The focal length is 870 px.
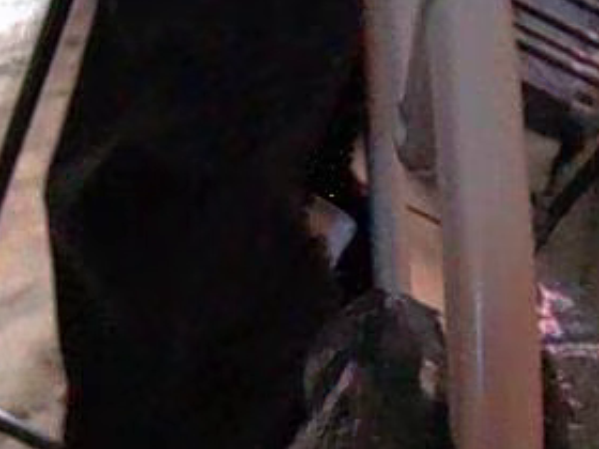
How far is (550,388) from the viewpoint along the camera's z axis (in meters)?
0.065

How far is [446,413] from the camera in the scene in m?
0.065

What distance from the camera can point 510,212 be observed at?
0.066m

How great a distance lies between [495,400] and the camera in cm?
6.2

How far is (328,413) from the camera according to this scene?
0.220 ft

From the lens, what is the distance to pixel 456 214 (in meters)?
0.067

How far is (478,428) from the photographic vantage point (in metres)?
0.062

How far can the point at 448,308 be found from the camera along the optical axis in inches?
2.63

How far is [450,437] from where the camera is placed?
0.064 meters
